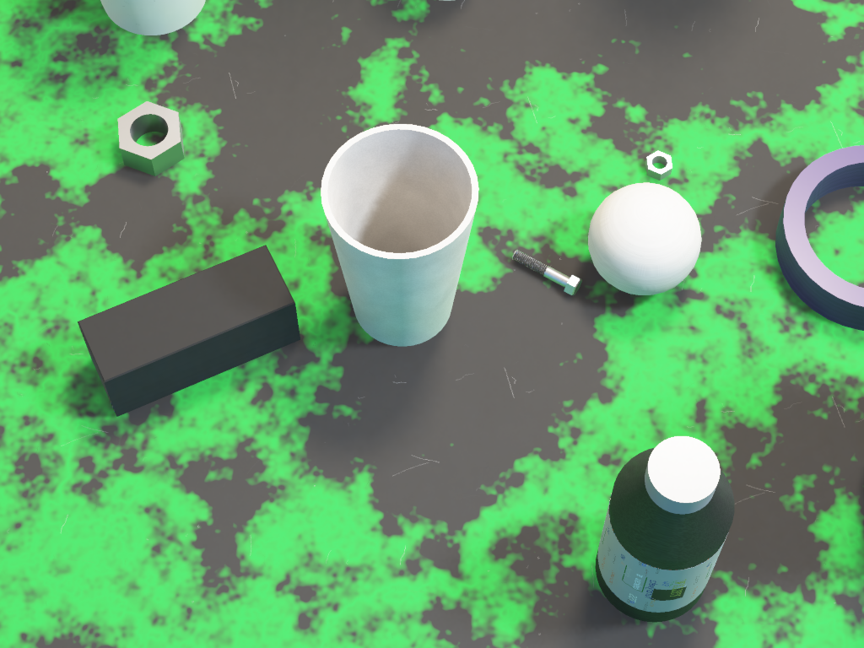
More than 20 inches between the camera and the block near x=191, y=330?
[1] Yes
[2] No
1
Pixel x=638, y=576 — depth?
[1] 31.6 inches
[2] 19.8 inches
1
delta depth the ball near x=645, y=239 vs the bottle near x=664, y=530?
[1] 4.6 inches
[2] 3.0 inches
1
Pixel x=139, y=633: less than 50 inches from camera?
[1] No
[2] Yes
2
distance the ball near x=645, y=239 and the block near x=191, y=330
[1] 8.9 inches
[2] 15.5 inches
1
the depth at pixel x=66, y=348?
[1] 76.5 inches
[2] 52.5 inches
[3] 24.7 inches
[4] 36.0 inches
4
Quick one: depth of the bolt near x=549, y=272?
[1] 36.5 inches
[2] 22.6 inches
[3] 58.9 inches
[4] 94.9 inches
1
Report the depth value at pixel x=337, y=132.
[1] 20.1 inches
[2] 38.4 inches
2
